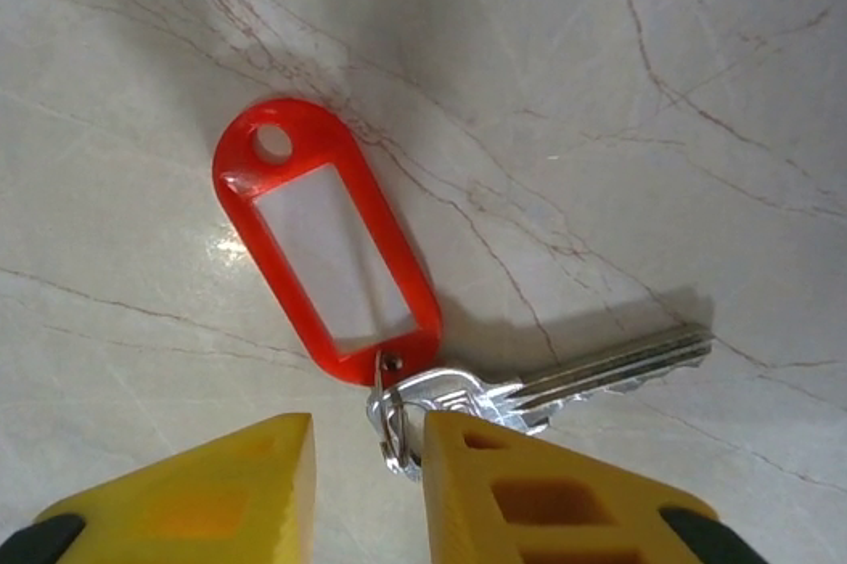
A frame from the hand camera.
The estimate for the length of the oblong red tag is 49 millimeters.
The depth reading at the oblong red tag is 92 millimeters.
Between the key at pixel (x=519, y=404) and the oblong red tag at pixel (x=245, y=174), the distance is 56 millimeters.
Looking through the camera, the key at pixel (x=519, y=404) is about 101 millimeters away.
